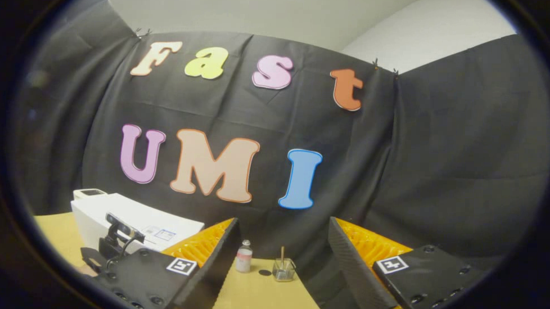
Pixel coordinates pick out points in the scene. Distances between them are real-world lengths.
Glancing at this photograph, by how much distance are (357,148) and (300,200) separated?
39.0cm

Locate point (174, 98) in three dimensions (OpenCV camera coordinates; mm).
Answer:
(-490, -294, 727)

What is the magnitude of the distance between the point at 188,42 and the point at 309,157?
98.2cm

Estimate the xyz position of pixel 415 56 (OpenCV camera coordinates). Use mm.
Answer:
(917, -717, 721)

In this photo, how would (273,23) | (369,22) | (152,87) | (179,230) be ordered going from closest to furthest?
(179,230), (152,87), (369,22), (273,23)

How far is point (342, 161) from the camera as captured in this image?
2.647 feet

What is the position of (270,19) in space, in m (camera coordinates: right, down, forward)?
(-0.089, -1.701, 1.465)

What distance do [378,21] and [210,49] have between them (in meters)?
1.771

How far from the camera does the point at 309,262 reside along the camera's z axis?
77.2 cm

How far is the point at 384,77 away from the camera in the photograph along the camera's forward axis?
0.816 metres

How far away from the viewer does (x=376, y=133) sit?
783mm

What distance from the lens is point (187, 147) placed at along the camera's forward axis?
72.2cm

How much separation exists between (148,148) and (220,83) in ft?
1.624

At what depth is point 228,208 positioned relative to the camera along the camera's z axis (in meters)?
0.730

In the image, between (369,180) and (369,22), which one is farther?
(369,22)

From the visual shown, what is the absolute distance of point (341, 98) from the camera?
0.802 meters

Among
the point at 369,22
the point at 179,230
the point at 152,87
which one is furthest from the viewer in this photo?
the point at 369,22

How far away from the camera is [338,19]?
131.6cm

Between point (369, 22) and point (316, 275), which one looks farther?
point (369, 22)

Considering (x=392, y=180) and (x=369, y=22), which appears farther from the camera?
(x=369, y=22)

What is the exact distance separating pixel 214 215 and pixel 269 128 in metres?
0.499

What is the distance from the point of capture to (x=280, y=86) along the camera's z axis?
0.794 meters

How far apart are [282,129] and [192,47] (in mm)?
730
